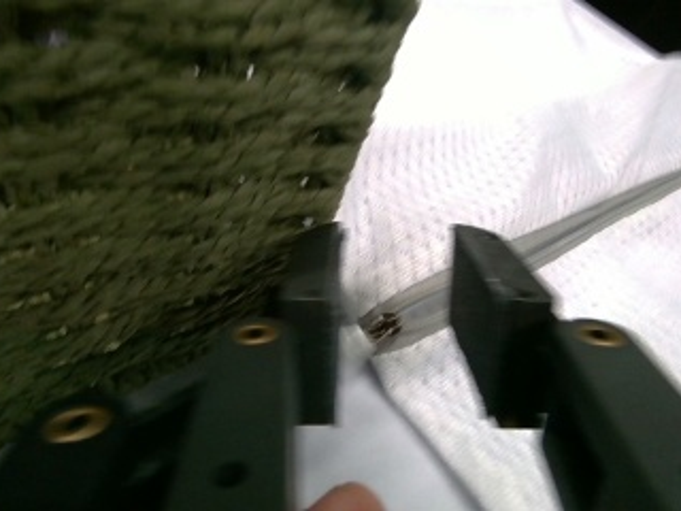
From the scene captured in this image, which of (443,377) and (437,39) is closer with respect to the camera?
(443,377)

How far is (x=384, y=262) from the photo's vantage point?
15.2 centimetres

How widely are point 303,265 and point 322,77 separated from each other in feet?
0.11

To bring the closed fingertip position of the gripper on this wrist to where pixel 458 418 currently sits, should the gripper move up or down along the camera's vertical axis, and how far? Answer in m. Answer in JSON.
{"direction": "down", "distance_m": 0.046}

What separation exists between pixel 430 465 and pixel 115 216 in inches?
4.01

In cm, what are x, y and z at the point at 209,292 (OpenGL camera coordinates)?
(-2.9, -0.8, -10.3)

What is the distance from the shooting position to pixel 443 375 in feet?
0.47

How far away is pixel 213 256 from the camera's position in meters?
0.09

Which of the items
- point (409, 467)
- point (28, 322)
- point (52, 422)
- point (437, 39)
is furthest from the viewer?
point (437, 39)

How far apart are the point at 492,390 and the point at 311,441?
6.2 cm

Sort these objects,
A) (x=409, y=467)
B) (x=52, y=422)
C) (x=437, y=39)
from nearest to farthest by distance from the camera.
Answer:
1. (x=52, y=422)
2. (x=409, y=467)
3. (x=437, y=39)

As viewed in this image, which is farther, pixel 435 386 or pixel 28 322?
pixel 435 386

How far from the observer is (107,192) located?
6.9cm

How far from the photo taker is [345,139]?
0.09 metres

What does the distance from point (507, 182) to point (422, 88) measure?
0.08 m

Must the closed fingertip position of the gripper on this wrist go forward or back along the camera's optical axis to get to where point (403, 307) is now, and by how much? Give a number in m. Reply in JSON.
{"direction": "forward", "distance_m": 0.030}

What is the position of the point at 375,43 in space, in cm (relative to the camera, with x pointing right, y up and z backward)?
(0.6, 3.3, -7.2)

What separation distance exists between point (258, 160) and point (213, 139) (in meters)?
0.01

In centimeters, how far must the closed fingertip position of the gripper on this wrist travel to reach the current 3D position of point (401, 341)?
3.9

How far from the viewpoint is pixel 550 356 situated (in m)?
0.07

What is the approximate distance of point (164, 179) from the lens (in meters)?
0.07

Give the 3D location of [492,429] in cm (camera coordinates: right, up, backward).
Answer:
(4.6, -5.2, -13.7)

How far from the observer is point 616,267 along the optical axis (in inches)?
7.98

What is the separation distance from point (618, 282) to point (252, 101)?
0.617 ft

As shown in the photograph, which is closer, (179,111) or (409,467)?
(179,111)

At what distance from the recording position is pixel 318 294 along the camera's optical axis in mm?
75

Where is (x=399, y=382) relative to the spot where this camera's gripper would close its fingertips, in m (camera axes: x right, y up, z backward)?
(0.005, -0.036, -0.028)
